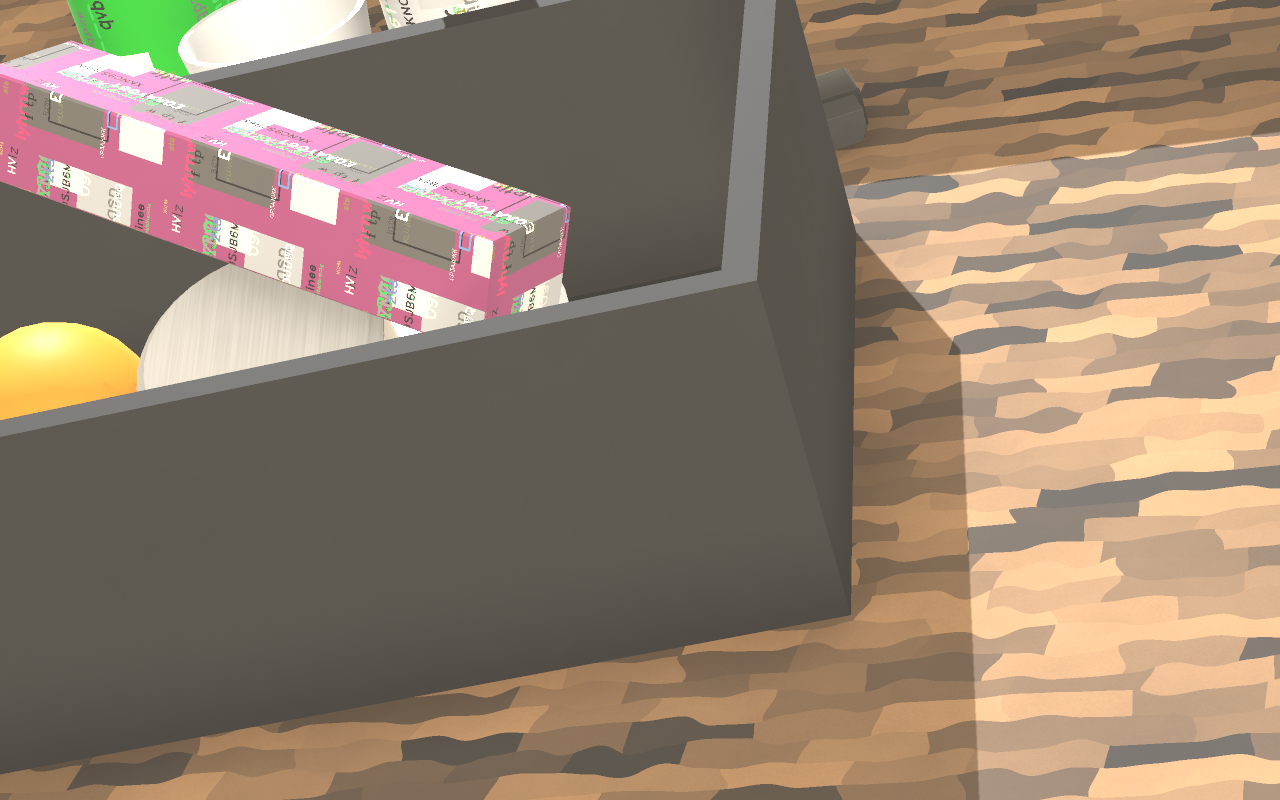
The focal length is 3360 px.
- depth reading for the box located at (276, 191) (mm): 1068
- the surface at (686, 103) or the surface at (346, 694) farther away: surface at (686, 103)
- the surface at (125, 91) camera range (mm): 1112
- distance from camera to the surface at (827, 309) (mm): 1129
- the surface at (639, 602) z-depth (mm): 1039
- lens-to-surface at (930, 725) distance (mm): 975
